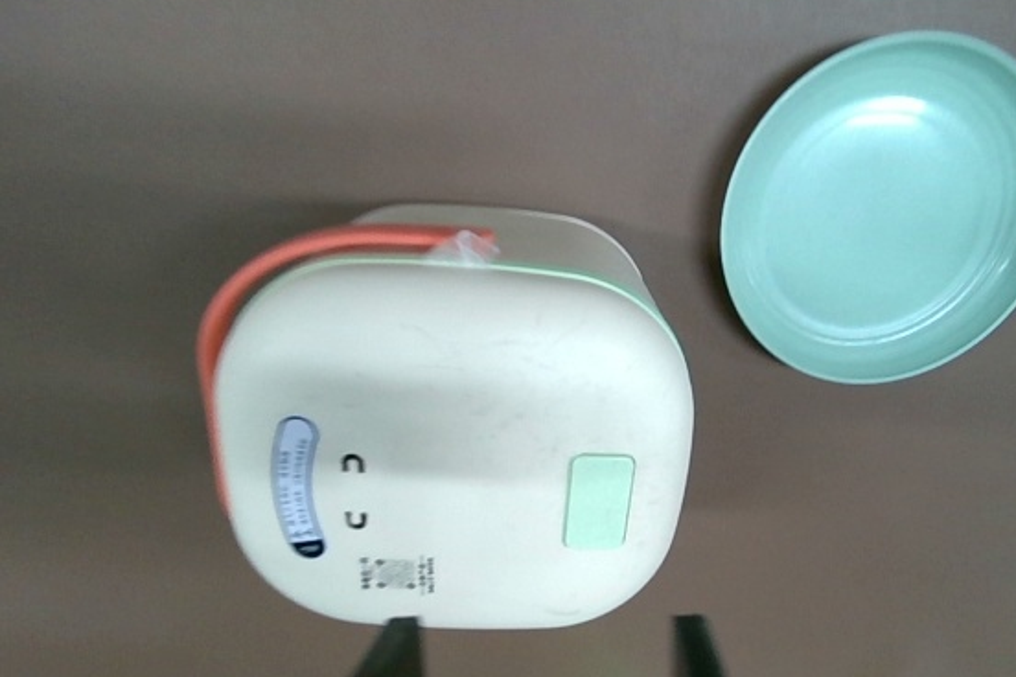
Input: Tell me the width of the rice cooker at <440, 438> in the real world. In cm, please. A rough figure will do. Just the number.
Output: 19
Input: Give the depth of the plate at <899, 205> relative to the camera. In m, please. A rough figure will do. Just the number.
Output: 0.42
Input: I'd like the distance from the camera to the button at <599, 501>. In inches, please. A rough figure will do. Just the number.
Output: 11
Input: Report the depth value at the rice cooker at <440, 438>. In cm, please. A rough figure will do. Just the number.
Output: 26
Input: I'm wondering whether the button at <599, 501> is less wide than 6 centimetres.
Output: Yep.
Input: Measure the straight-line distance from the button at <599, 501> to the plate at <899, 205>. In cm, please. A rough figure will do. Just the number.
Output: 27
